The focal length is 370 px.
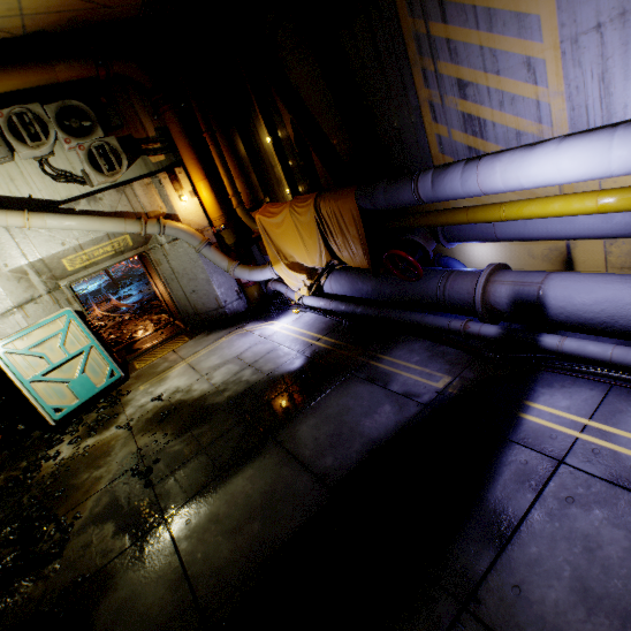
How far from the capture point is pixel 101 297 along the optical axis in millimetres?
21706

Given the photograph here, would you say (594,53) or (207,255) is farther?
(207,255)

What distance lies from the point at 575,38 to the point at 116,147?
8.49m

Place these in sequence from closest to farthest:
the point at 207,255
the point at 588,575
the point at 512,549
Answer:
1. the point at 588,575
2. the point at 512,549
3. the point at 207,255

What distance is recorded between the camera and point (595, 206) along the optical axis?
144 inches

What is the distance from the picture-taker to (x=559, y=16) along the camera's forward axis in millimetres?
3933

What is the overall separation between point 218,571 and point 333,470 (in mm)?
1423

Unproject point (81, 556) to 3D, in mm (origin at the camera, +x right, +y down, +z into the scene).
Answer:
(-2672, 2750, 4412)

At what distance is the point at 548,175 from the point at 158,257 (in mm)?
8873

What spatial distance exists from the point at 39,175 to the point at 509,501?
10.1 m

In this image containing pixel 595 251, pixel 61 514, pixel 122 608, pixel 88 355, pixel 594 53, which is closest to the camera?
pixel 122 608

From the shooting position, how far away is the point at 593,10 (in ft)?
12.1

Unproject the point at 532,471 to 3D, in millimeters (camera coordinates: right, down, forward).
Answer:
(1939, 1383, 3271)

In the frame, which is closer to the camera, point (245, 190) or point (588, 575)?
point (588, 575)

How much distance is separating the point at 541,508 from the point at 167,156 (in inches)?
399

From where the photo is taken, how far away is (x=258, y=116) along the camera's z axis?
30.8 ft

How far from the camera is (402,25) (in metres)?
5.34

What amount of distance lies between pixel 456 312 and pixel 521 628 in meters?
4.04

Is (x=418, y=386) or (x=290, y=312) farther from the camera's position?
(x=290, y=312)

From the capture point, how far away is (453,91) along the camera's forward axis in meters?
5.25

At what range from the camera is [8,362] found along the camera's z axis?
741cm

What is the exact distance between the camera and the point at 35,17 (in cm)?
688

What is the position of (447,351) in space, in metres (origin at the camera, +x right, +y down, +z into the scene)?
(1.92, 0.52, 5.30)
